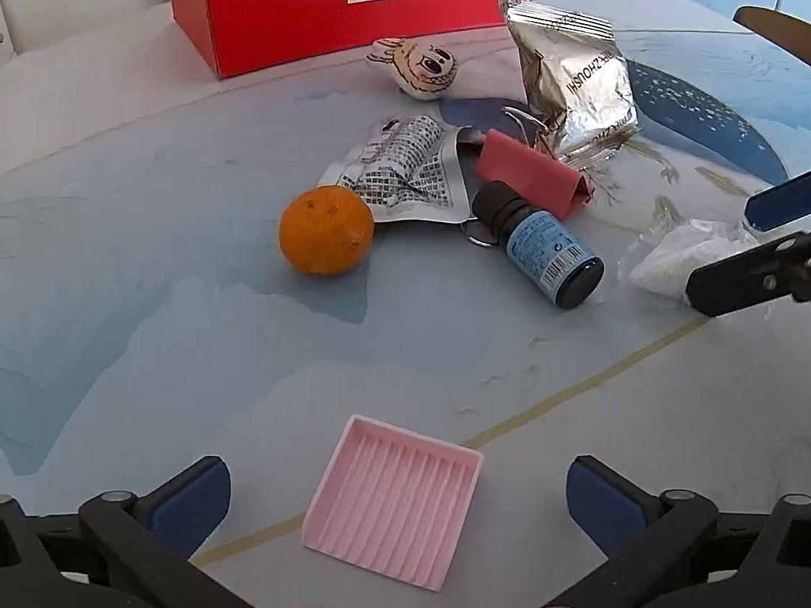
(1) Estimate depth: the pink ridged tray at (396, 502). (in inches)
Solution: about 6.0 in
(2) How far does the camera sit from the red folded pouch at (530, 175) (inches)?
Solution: about 9.1 in
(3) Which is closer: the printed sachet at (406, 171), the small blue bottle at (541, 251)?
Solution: the small blue bottle
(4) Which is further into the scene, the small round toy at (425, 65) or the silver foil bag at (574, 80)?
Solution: the small round toy
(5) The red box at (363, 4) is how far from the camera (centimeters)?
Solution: about 34.3 cm
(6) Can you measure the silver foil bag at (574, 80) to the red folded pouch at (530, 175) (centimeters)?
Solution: about 7.2 cm
